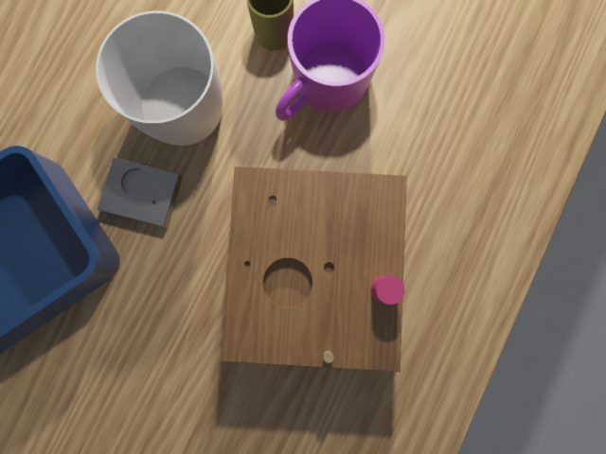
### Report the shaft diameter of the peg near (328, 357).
about 0.8 centimetres

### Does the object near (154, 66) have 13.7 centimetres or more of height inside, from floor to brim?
no

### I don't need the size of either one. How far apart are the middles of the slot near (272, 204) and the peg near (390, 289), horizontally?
about 11.9 centimetres

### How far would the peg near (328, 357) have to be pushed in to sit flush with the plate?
about 1.2 centimetres

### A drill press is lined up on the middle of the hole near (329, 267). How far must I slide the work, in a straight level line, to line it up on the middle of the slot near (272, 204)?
about 7.3 centimetres

